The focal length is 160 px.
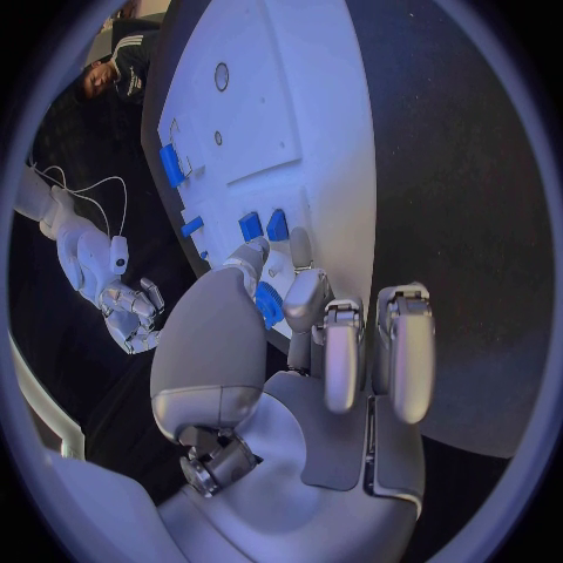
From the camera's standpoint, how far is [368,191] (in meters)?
0.09

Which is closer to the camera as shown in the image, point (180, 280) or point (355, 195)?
point (355, 195)

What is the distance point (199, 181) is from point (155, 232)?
82.1cm

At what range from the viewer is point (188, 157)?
0.17 metres

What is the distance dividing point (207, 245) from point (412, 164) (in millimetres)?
329

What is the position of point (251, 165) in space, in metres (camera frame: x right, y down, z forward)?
(-0.030, -0.083, 0.127)

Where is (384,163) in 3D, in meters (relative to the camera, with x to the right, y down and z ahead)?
(0.060, -0.057, 0.075)

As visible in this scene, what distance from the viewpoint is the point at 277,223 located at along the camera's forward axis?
0.13 metres

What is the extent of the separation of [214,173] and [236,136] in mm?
78

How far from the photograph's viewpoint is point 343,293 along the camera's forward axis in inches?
5.96

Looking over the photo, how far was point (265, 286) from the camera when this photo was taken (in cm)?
23.2

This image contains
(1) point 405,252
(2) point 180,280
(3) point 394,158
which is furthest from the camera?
(2) point 180,280

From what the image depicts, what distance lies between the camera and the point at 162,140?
232 millimetres

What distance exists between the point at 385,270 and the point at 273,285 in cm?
15.1

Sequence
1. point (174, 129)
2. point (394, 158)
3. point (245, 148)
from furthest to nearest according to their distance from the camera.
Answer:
point (174, 129) > point (245, 148) > point (394, 158)

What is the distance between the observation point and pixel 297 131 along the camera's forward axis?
0.307 ft

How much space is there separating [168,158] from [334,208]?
11.17 inches

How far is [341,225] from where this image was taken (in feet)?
0.38

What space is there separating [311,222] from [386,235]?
0.06m

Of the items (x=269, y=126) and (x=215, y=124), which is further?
(x=215, y=124)

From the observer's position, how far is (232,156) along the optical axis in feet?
0.44

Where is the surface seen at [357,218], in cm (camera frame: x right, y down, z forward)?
(5.2, -3.6, 10.5)

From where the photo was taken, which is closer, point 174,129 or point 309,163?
point 309,163
